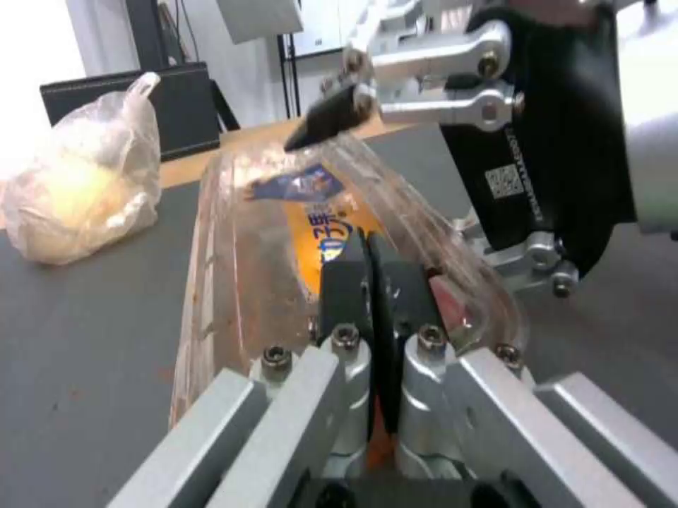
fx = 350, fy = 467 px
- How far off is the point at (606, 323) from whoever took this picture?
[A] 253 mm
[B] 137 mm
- [B]
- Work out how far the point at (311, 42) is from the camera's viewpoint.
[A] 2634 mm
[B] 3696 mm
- [A]
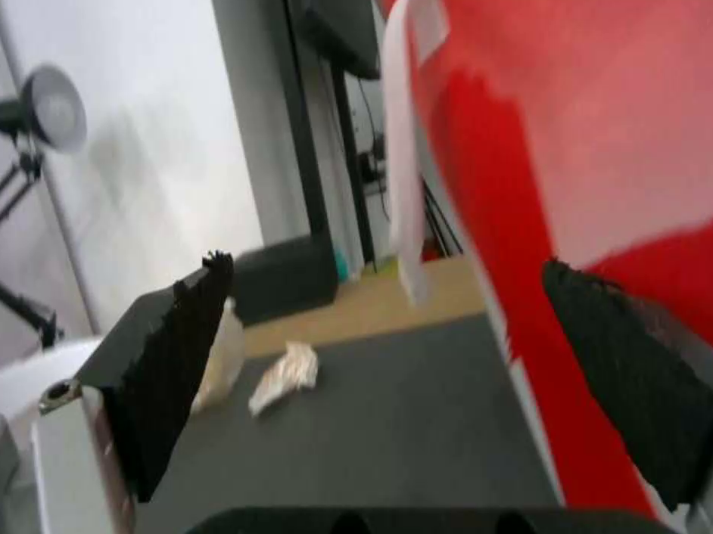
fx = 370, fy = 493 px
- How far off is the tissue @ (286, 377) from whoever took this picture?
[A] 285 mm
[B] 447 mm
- [B]
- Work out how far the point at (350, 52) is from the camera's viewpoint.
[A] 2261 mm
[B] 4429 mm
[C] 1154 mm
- [C]
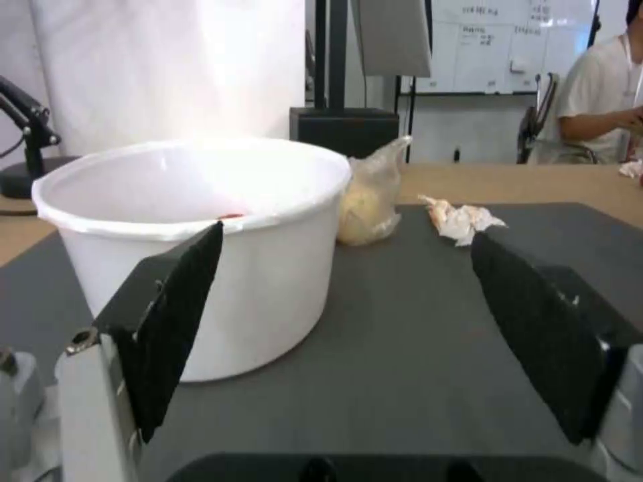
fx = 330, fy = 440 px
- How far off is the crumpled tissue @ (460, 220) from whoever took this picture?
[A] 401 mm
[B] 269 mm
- [A]
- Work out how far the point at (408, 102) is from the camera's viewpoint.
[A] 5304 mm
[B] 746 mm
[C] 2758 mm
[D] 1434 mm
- [C]
